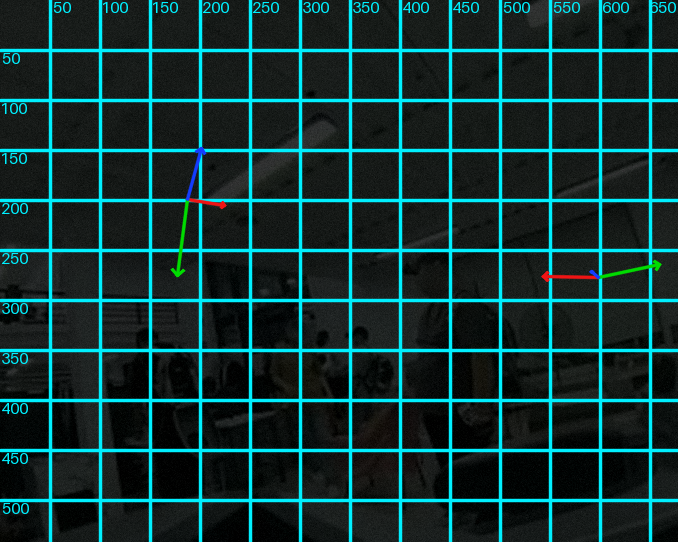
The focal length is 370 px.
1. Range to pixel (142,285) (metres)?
4.74
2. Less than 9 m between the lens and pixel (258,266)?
yep
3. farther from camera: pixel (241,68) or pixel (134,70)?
pixel (241,68)
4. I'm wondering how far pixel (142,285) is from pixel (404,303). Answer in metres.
3.56
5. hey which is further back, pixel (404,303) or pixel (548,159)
pixel (404,303)
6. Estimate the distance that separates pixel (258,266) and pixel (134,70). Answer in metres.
2.85
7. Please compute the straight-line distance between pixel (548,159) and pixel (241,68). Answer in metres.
3.46
